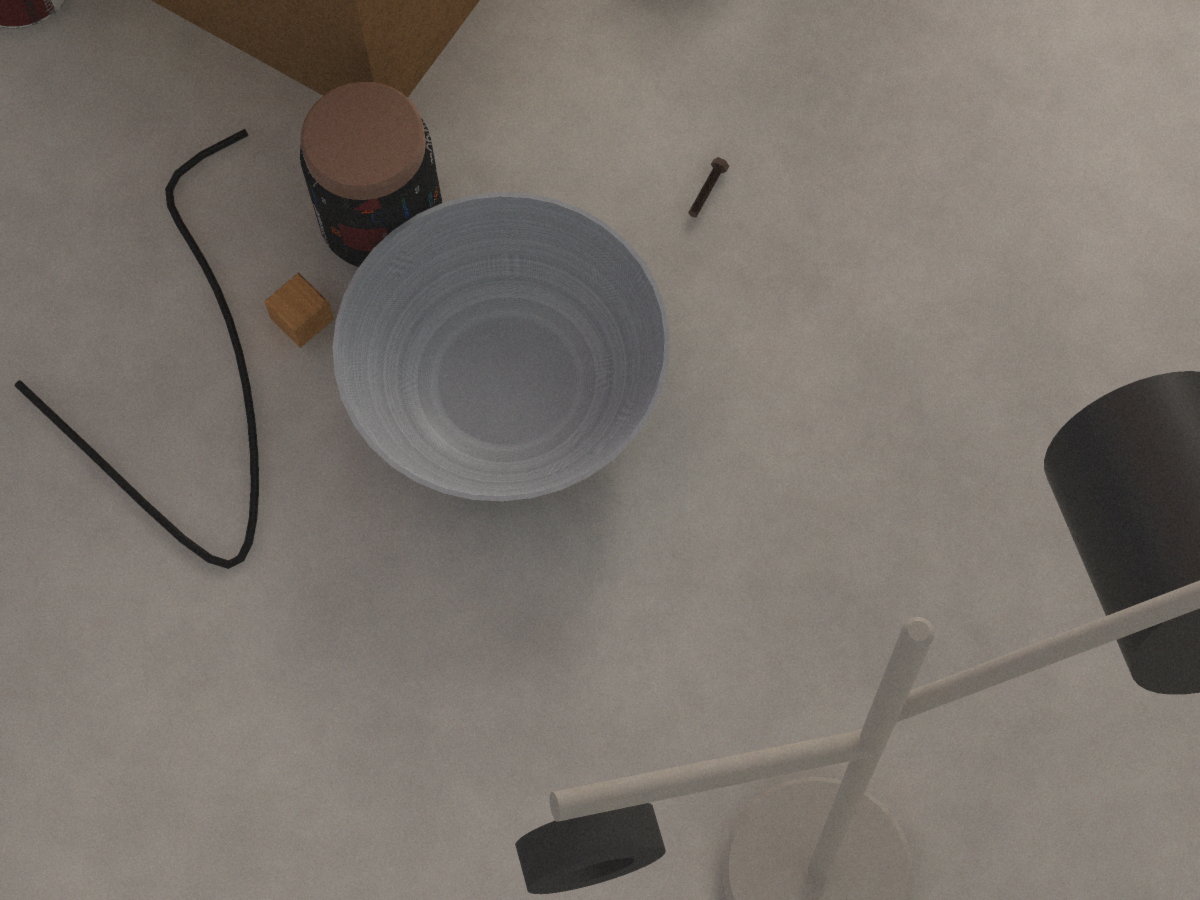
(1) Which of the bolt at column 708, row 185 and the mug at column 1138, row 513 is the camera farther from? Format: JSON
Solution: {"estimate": "bolt"}
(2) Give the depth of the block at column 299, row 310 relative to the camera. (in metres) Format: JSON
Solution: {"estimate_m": 1.27}
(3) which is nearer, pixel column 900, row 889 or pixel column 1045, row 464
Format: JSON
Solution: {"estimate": "pixel column 1045, row 464"}
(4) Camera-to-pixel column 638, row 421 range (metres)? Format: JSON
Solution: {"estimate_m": 1.21}
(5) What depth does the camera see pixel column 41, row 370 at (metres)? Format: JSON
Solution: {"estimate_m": 1.29}
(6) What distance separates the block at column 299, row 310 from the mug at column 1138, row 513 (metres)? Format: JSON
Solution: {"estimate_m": 0.58}
